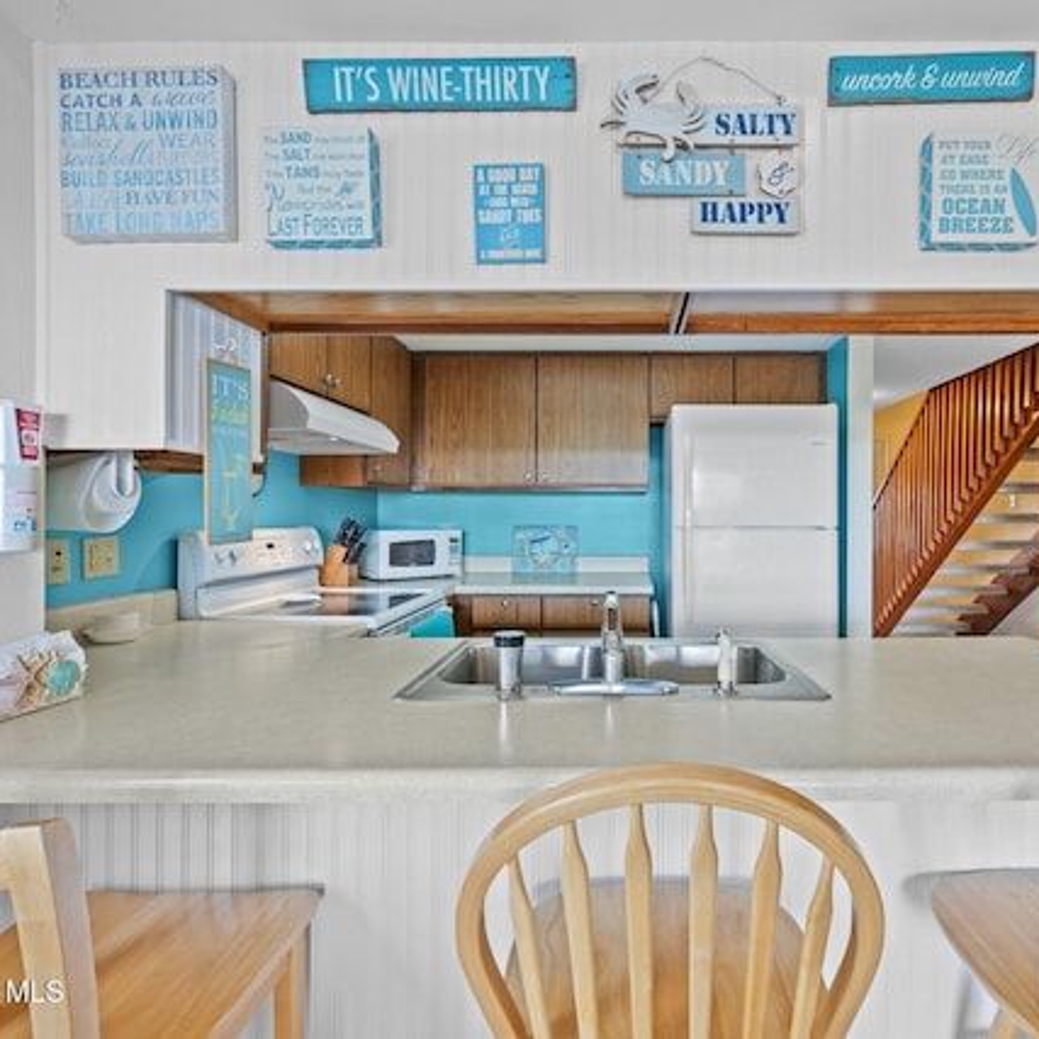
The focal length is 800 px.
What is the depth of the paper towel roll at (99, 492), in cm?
176.4
